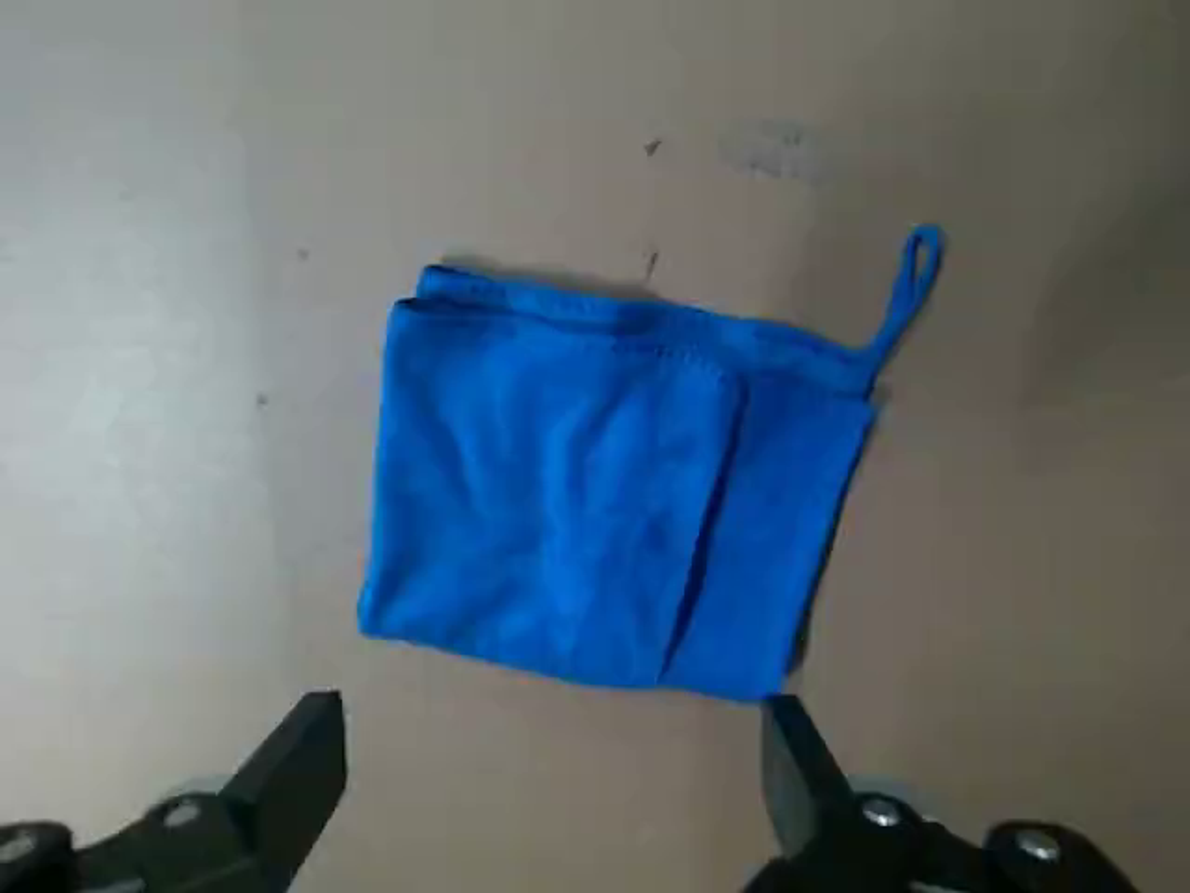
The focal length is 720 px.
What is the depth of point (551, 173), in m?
0.233
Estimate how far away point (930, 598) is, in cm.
28.5
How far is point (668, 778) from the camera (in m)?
0.318
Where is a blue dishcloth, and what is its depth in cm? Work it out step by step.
Location: (614, 475)
Opposite edges: (382, 416), (854, 465)
Size in the image = √((854 - 382)² + (465 - 416)²) = 475 px
Real size ≈ 16.9 cm
Depth = focal length × real size / size in the image = 720 × 16.9 / 475 = 25.6 cm
